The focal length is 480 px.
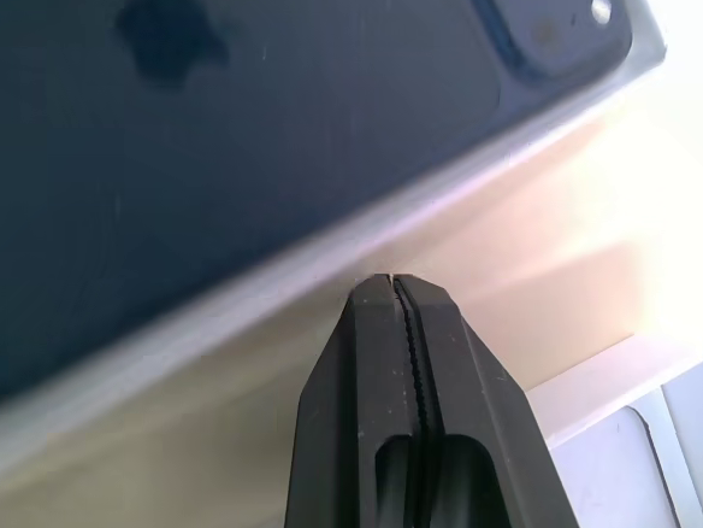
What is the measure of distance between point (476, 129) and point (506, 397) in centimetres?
5.1

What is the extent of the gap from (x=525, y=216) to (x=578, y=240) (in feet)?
0.06

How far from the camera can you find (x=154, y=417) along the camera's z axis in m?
0.09

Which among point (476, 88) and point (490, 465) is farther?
point (476, 88)

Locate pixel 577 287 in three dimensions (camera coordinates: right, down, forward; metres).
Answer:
(0.054, 0.006, 0.114)

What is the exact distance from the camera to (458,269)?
0.333 ft

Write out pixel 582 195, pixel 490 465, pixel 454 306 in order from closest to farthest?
pixel 490 465, pixel 454 306, pixel 582 195

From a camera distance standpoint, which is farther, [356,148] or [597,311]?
[597,311]

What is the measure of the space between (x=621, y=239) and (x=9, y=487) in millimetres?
143

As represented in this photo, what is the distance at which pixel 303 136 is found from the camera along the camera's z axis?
8.0 cm

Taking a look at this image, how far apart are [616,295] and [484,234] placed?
42 mm

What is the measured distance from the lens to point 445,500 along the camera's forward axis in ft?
0.20

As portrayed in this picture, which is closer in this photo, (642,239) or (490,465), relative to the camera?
(490,465)

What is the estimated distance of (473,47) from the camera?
8.7 cm

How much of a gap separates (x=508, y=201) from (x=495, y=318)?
2.6 centimetres

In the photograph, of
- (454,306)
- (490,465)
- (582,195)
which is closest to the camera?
(490,465)

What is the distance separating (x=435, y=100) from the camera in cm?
8.7

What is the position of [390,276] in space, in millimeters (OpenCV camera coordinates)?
(7, 2, 81)

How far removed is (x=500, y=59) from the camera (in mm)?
90

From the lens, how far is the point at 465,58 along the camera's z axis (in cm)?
8.7

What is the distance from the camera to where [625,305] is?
11.8 centimetres

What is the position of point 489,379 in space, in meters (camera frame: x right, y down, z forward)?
(0.020, 0.016, 0.068)

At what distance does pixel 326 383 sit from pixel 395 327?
14 mm
